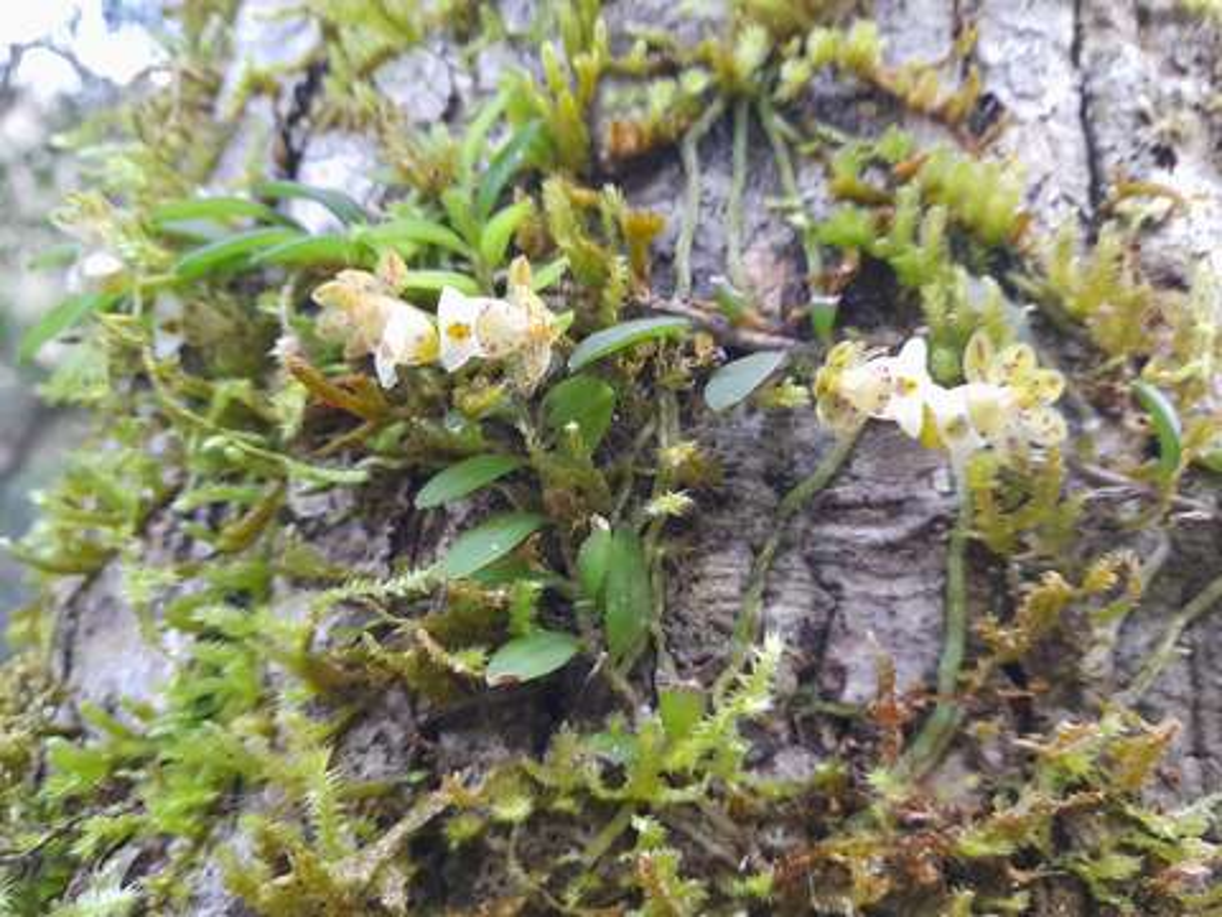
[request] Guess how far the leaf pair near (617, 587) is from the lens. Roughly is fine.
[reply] 210 mm
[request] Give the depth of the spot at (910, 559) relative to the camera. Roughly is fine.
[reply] 215 mm
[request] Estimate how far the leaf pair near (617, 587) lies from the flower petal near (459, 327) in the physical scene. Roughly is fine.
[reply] 45 mm
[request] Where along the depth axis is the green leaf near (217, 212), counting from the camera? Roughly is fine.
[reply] 266 mm
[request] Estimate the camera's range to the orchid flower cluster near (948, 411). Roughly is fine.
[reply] 209 mm
